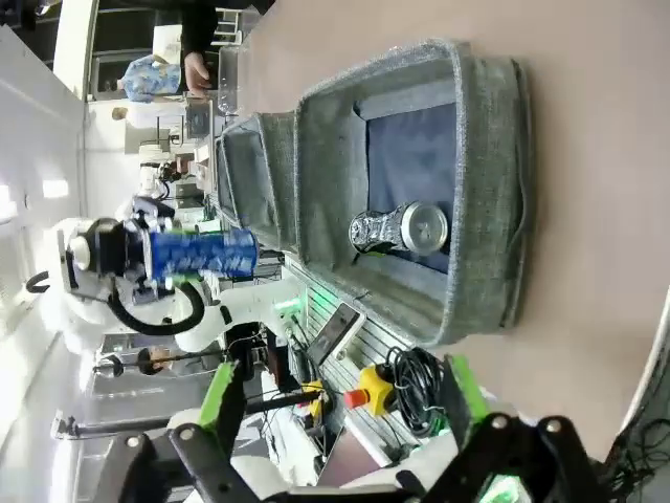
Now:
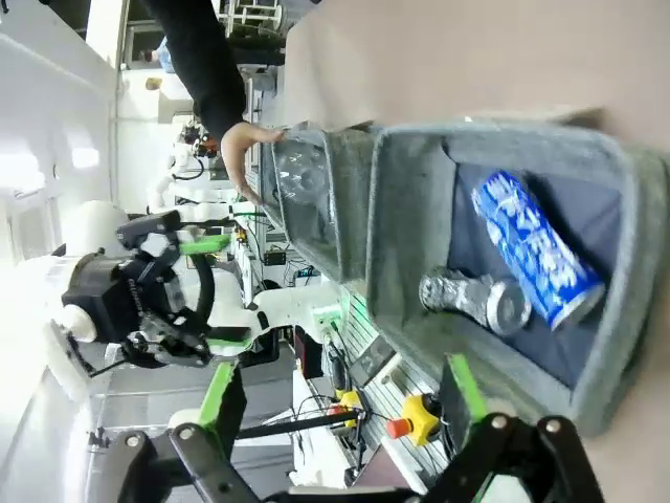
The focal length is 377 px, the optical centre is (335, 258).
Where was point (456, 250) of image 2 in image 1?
[374, 196]
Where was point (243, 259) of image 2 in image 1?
[212, 280]
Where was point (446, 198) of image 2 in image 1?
[361, 154]
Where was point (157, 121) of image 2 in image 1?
[124, 151]
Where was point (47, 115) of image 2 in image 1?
[17, 145]
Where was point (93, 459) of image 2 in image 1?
[77, 487]
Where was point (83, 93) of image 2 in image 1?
[51, 124]
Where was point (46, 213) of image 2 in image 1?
[18, 242]
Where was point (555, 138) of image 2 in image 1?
[406, 55]
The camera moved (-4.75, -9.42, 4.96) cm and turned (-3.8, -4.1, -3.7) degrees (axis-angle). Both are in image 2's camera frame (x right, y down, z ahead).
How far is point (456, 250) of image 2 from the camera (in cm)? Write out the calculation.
In image 1: (374, 196)
Lens distortion: small
Corrected for the turn = (374, 196) rotated by (3.8, 4.1, 3.7) degrees = (407, 173)
Parallax in y = 173 - 250 = -77 px
Pixels from centre = 173 - 258 = -85 px
Depth = (focal length · move down - pixels from centre · move ahead) / parallax = (377 · (-9.42) - (-85) · 4.96) / (-77) = (-3551.34 - (-421.6)) / (-77) = -3129.74 / (-77) = 40.6 cm
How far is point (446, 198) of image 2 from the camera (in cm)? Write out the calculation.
In image 1: (361, 154)
Lens distortion: small
Corrected for the turn = (361, 154) rotated by (3.8, 4.1, 3.7) degrees = (397, 128)
Parallax in y = 128 - 198 = -70 px
Pixels from centre = 128 - 258 = -130 px
Depth = (focal length · move down - pixels from centre · move ahead) / parallax = (377 · (-9.42) - (-130) · 4.96) / (-70) = (-3551.34 - (-644.8)) / (-70) = -2906.54 / (-70) = 41.5 cm
